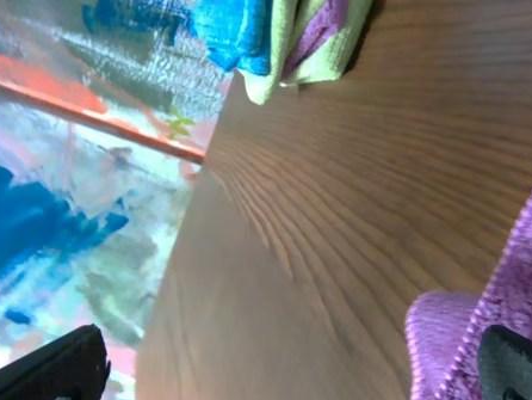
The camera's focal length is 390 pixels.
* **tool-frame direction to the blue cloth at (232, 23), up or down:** up
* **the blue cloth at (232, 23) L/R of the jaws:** left
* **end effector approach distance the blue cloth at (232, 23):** 32 centimeters
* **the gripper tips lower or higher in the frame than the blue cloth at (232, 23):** lower
